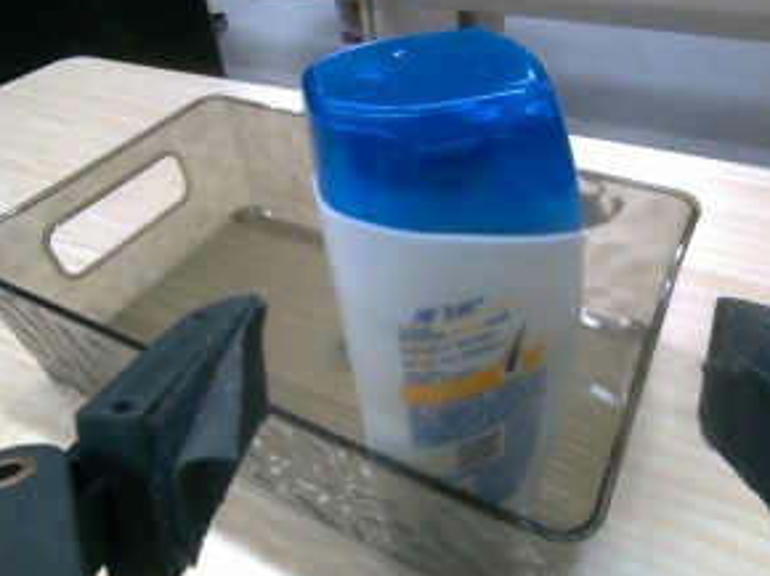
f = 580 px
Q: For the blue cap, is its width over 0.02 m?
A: Yes.
